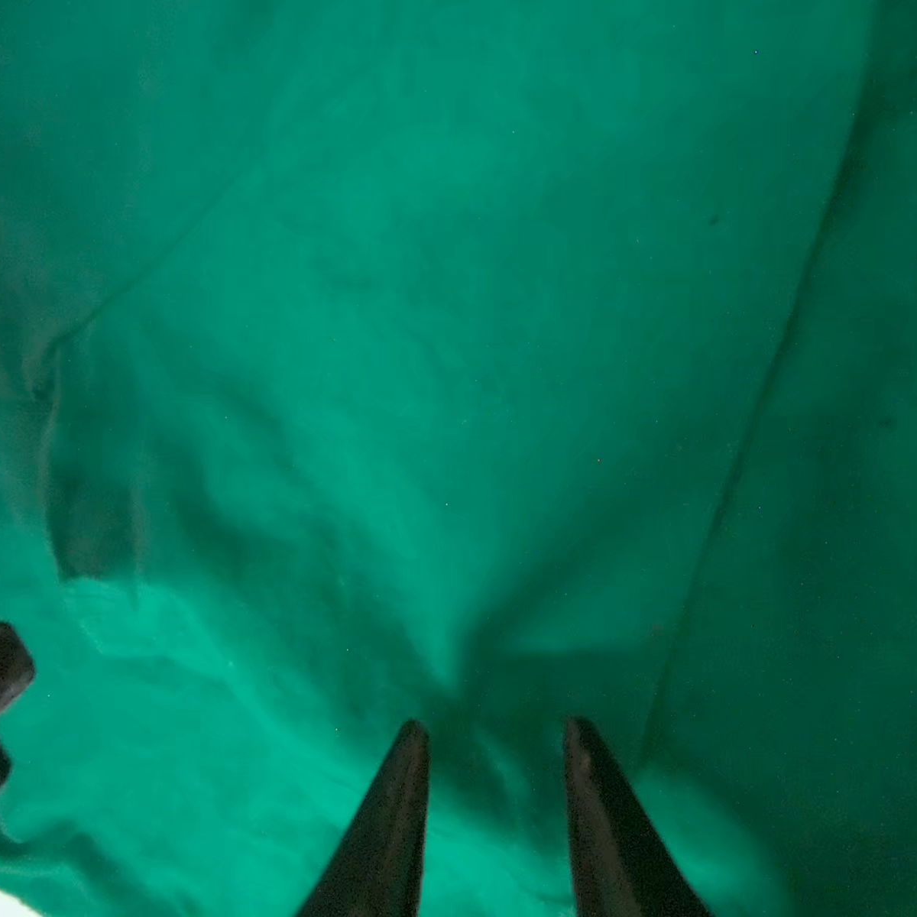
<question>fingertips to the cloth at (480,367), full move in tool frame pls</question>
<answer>0.002 m left, 0.058 m up, 0.031 m forward</answer>
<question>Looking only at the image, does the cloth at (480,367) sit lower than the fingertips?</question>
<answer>no</answer>
